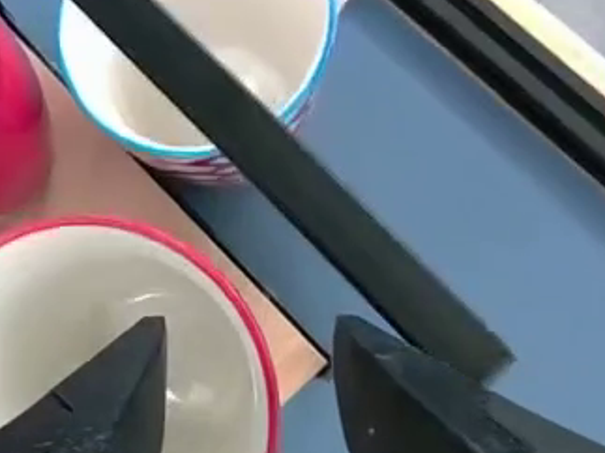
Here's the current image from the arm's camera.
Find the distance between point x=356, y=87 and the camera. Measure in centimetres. 29.6 centimeters
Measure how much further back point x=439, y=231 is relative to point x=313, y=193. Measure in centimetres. 18.9 centimeters
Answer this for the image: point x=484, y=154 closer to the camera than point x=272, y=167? No
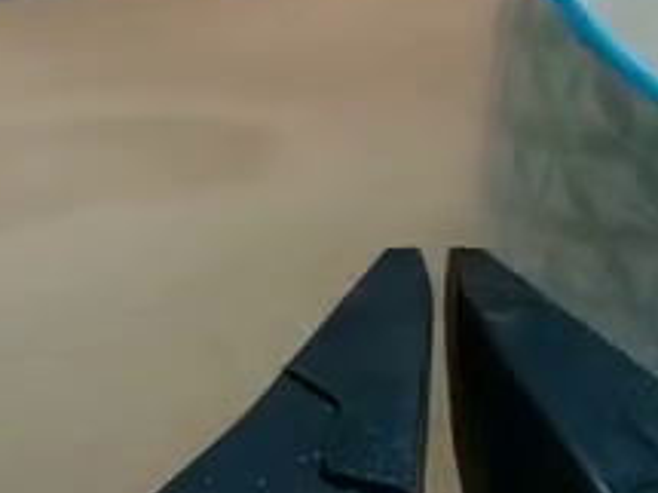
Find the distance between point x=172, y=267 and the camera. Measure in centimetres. 21.2 centimeters
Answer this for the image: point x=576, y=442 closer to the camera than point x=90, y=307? Yes
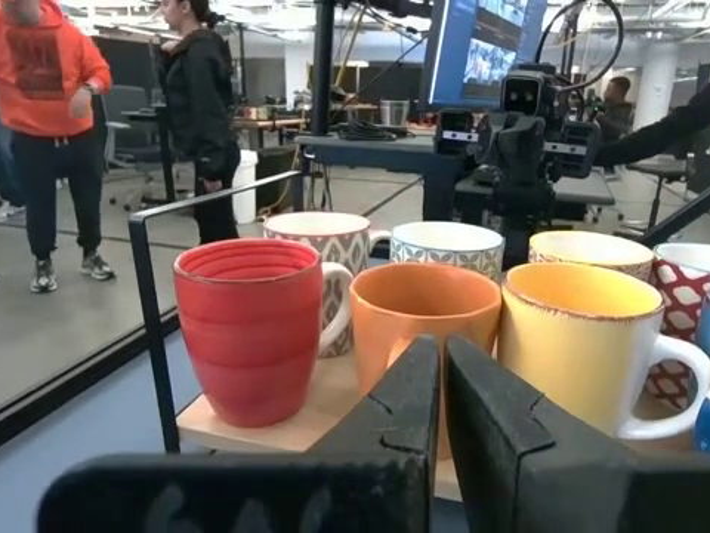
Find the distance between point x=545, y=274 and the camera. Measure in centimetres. 29.4 centimeters
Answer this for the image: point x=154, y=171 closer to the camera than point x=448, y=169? No
